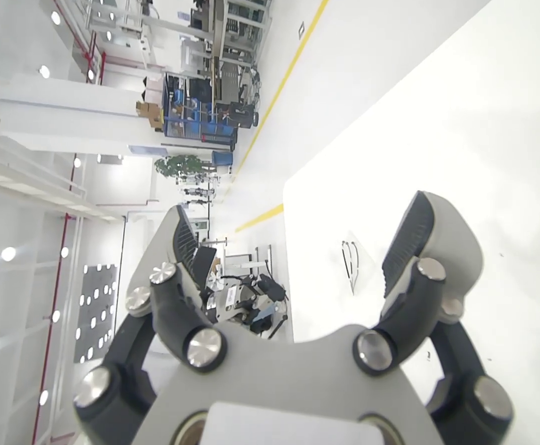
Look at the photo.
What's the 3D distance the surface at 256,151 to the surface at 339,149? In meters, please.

Roughly 3.492 meters.

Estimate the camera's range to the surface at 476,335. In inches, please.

It's roughly 9.4 inches from the lens.

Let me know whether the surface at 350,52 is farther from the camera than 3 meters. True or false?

False

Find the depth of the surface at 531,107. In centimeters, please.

It's about 16.7 centimeters away.

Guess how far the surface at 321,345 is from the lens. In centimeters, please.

About 6.5 centimeters.

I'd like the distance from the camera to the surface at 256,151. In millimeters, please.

Depth: 3761 millimeters.

